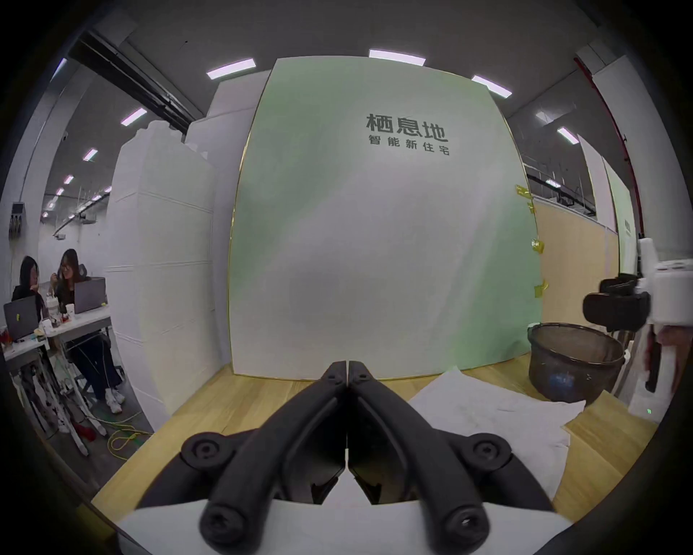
Please compare the spot at pixel (493, 284) and the spot at pixel (210, 421) and say which is nearer to the camera.
(A) the spot at pixel (493, 284)
(B) the spot at pixel (210, 421)
=> B
Report the depth value at the garment at (487, 409).
(A) 27.5 inches
(B) 7.3 inches
(C) 53.4 inches
(D) 14.2 inches
=> D
Between the spot at pixel (225, 285) and the spot at pixel (493, 203), which is nearer the lens?
(A) the spot at pixel (225, 285)
(B) the spot at pixel (493, 203)
=> A
Can you tell how far the spot at pixel (295, 191) is from the camera?
(A) 21.1 inches
(B) 37.8 inches
=> A
I want to know how far the spot at pixel (387, 195) is from the camera.
(A) 21.6 inches
(B) 34.2 inches
=> A
Tell me the distance from the viewpoint to the spot at pixel (278, 146).
(A) 21.0 inches
(B) 2.6 inches
(C) 5.2 inches
(D) 10.5 inches
=> A
In three-dimensional space, how far apart are the spot at pixel (493, 284) and the garment at (487, 409)?
(A) 15.5 inches
(B) 54.6 inches
(C) 35.9 inches
(D) 23.6 inches
=> A
